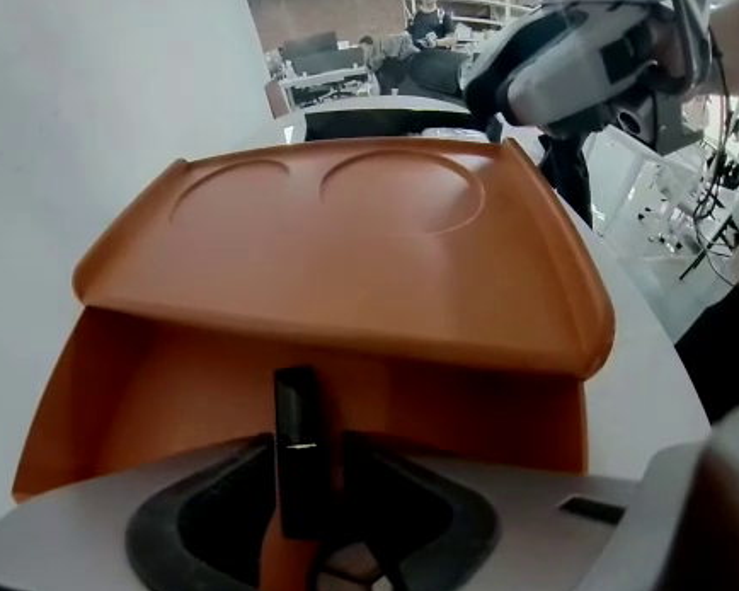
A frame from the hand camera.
depth of the black stick near (297, 450): 101 millimetres.
the spot at (331, 377)-the spot at (298, 317) closer to camera: The spot at (298, 317).
nearer item, the spot at (113, 232) vs the spot at (229, 157): The spot at (113, 232).
viewer distance to the spot at (174, 424): 106 millimetres.
estimated depth of the spot at (179, 438): 102 millimetres.
the spot at (419, 469) depth (from camera): 70 millimetres.
